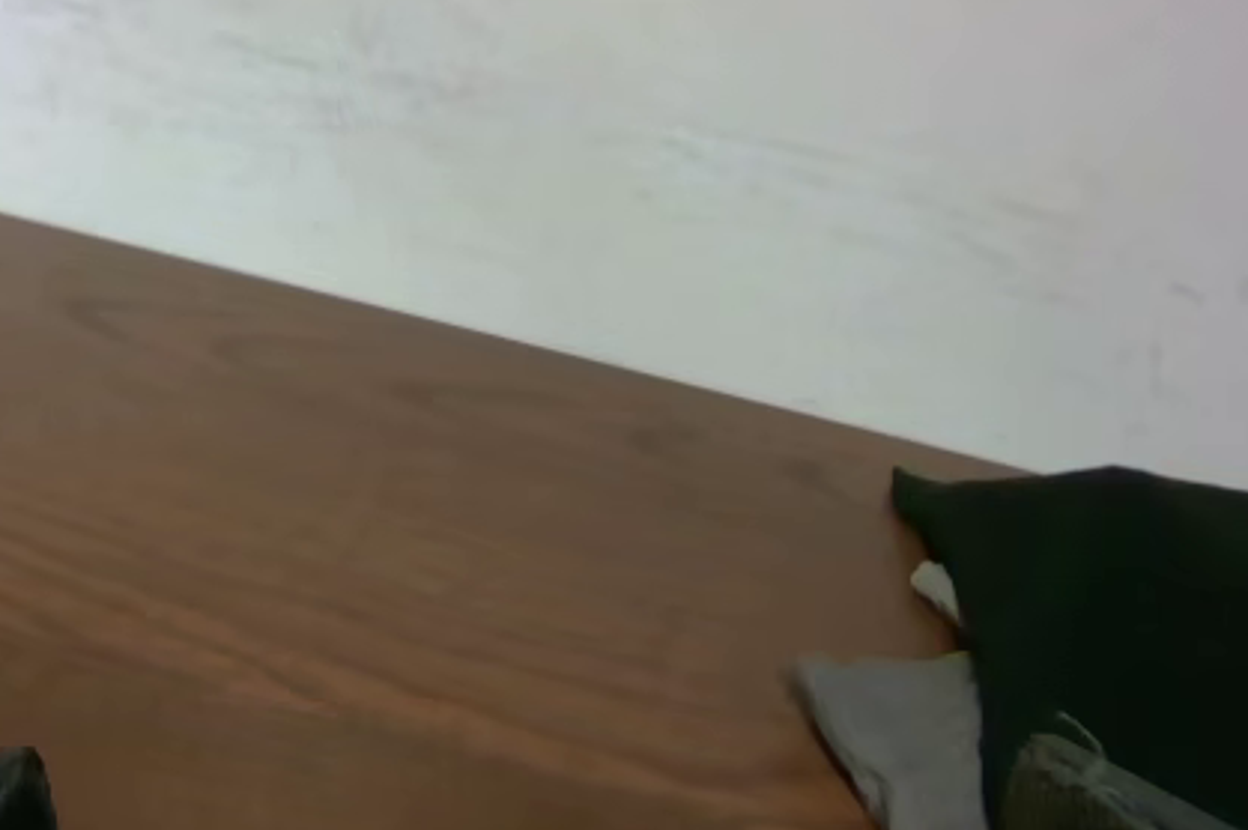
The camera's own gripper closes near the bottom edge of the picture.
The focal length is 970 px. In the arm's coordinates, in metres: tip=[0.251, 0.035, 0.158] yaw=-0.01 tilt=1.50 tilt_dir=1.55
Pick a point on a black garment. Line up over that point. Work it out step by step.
Black garment: pixel (1201, 637)
Spot straight below the gripper: below the image
Error right in the image ≈ 0.291 m
Error up in the image ≈ 0.239 m
Image right, in the arm's axes = (cos(yaw), sin(yaw)) = (cos(-0.01), sin(-0.01)) = (1.000, -0.010)
Image up, in the arm's axes = (-sin(yaw), cos(yaw)) = (0.010, 1.000)
Move = error right × image right + error up × image up = 0.291 × (1.000, -0.010) + 0.239 × (0.010, 1.000) = (0.293, 0.236) m
Target = tip + move = (0.251, 0.035) + (0.293, 0.236) = (0.544, 0.271) m
Distance to move = √(0.293² + 0.236²) = 0.376 m
Lined up already (within 0.02 m)? 0.376 ≥ 0.02, so no
